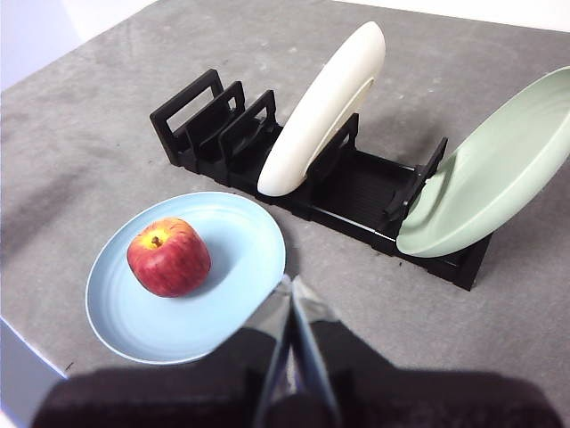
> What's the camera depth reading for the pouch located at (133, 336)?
Can't see any pouch.
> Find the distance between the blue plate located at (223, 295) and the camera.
396 millimetres.
